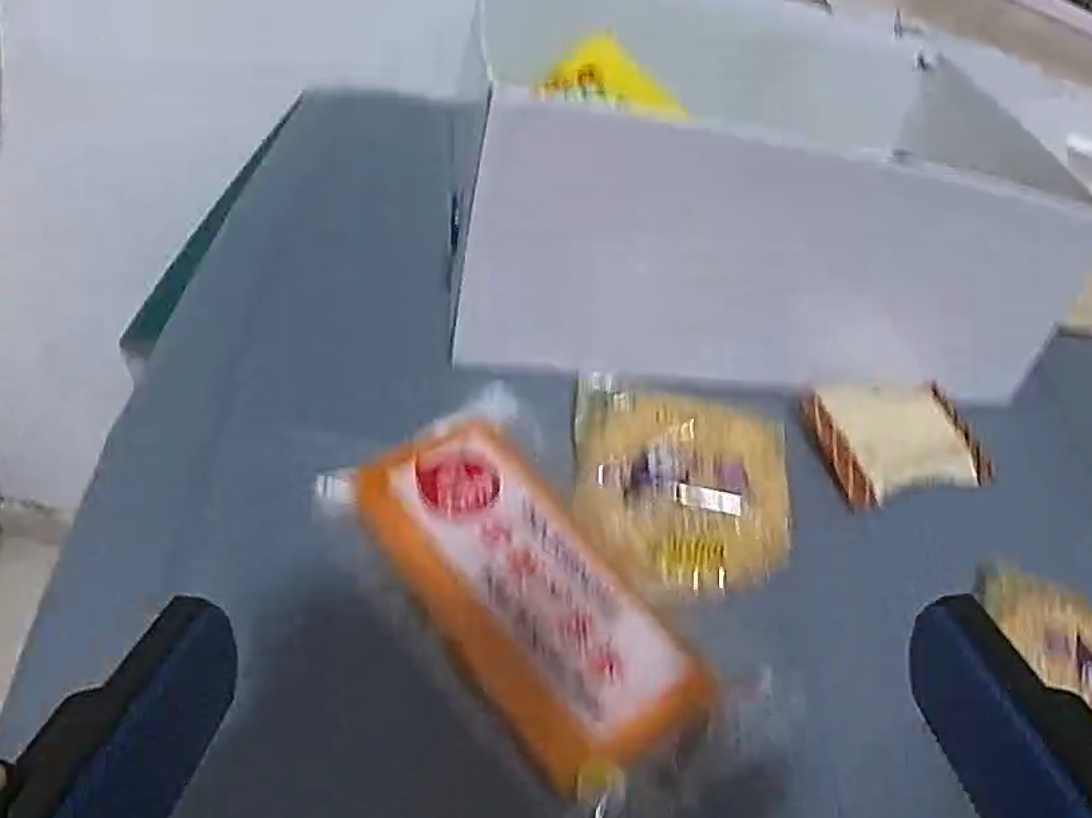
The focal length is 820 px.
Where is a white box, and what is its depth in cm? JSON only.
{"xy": [766, 254], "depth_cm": 30.3}
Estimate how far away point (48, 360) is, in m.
0.648
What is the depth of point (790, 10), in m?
0.468
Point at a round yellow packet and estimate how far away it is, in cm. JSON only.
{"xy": [679, 500], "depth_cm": 27.3}
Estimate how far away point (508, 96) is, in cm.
25.3
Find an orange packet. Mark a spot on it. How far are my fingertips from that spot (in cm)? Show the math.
Where the fingertips would meet: at (576, 577), depth ≈ 13.1 cm
Orange packet: at (528, 602), depth ≈ 23.3 cm
Ahead = object depth − fingertip depth = 23.3 − 13.1 = 10.2 cm
Right of the fingertips ≈ -1.4 cm
Down from the fingertips ≈ 3.5 cm
Total distance = √(ahead² + right² + down²) = √(10.2² + (-1.4)² + 3.5²) = 10.9 cm
